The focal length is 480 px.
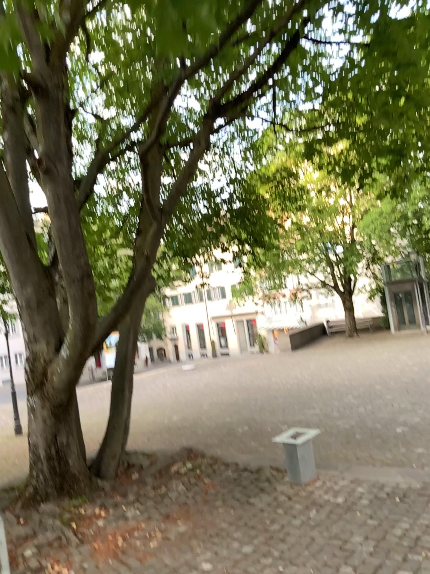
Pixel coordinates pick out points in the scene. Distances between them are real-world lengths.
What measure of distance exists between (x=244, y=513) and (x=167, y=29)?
11.5 feet

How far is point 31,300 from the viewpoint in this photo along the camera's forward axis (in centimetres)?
426

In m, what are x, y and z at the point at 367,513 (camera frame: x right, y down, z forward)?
(1.09, 1.64, 3.44)

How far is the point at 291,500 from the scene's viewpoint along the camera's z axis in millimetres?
3850

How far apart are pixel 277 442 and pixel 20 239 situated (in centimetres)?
293

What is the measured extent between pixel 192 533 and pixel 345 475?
147 centimetres

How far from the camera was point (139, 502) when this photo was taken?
13.8ft

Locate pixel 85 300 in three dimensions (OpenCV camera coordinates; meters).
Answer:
(-1.06, 0.12, 3.86)

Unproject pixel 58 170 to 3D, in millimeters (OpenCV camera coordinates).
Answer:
(-1171, -853, 3547)

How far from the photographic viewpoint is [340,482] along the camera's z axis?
160 inches

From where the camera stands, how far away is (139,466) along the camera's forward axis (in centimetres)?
492

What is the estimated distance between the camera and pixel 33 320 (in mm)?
4301

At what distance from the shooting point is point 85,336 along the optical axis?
4.00 meters

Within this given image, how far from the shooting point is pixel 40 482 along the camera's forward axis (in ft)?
14.6

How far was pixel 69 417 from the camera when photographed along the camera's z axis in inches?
178
